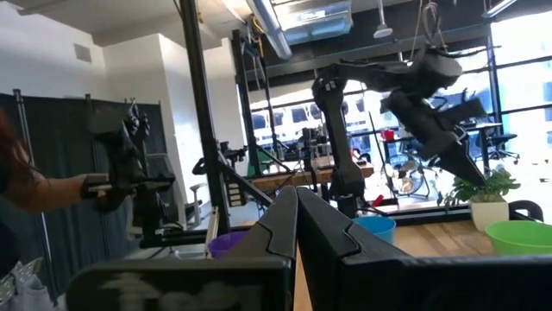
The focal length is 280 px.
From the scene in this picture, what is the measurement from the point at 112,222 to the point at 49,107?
4.060 ft

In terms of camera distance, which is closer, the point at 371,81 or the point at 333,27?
the point at 371,81

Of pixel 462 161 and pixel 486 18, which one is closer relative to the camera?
pixel 462 161

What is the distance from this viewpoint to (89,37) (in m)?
3.57

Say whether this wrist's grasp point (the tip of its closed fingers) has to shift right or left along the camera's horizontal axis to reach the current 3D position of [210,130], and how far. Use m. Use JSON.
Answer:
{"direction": "left", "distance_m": 0.192}

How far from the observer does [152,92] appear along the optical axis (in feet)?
12.07

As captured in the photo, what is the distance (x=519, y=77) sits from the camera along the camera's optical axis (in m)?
4.13

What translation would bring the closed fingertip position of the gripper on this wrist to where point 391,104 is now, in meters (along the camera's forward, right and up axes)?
(0.398, 0.198, 0.108)

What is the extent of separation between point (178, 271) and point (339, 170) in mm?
723

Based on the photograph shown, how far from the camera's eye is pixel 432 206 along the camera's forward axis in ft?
2.56

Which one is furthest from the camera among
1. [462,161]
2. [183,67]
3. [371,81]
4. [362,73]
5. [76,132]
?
[183,67]

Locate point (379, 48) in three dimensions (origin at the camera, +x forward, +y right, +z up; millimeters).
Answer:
(4374, 1627, 1647)

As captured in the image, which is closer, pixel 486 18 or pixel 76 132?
pixel 76 132

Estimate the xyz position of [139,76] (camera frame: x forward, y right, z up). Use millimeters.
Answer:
(3688, -1793, 1027)

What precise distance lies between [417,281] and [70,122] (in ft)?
10.67

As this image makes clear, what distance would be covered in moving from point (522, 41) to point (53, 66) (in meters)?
6.11

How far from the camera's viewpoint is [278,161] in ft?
7.43

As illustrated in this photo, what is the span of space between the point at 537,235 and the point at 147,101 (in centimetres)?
393.8

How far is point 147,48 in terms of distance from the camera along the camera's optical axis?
3669 millimetres

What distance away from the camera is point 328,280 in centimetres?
7.0

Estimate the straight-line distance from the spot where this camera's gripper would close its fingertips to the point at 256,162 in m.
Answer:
2.33

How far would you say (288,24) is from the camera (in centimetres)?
408.7

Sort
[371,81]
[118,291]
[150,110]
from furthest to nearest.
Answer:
[150,110] → [371,81] → [118,291]

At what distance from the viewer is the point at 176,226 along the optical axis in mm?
913

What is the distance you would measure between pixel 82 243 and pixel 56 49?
2175mm

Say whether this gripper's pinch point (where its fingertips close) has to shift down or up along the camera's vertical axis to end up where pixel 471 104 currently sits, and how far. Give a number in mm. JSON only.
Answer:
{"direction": "up", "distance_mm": 98}

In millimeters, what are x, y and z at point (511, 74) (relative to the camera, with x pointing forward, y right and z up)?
(4152, 3510, 1188)
